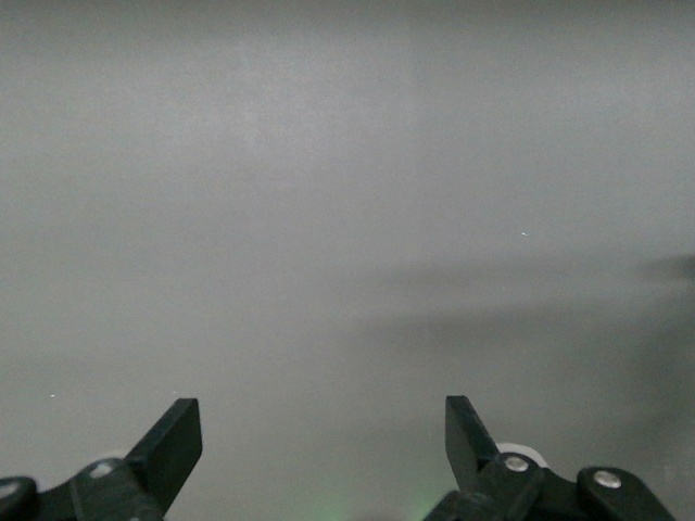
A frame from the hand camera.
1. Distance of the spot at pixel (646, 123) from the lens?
around 0.530 m
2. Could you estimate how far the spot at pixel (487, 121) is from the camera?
around 0.533 m
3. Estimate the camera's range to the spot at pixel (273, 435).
around 0.639 m
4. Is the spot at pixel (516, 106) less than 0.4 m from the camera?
no
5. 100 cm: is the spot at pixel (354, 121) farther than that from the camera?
no
